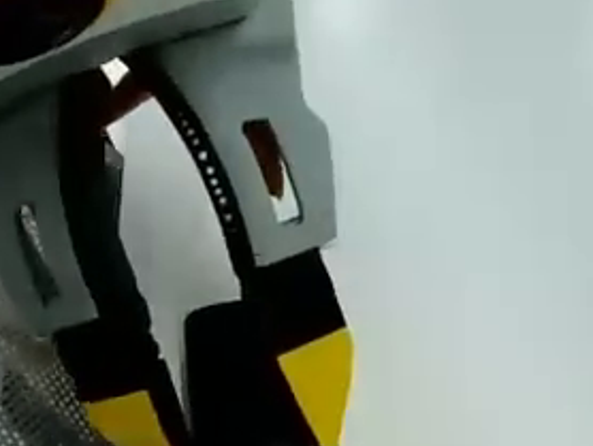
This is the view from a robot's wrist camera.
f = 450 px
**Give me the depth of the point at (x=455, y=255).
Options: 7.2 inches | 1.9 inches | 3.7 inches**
7.2 inches

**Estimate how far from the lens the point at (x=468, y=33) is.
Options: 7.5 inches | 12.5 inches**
12.5 inches

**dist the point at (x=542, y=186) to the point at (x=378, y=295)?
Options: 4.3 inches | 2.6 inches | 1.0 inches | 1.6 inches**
4.3 inches

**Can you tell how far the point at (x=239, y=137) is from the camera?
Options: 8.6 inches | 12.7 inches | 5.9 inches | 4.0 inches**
4.0 inches

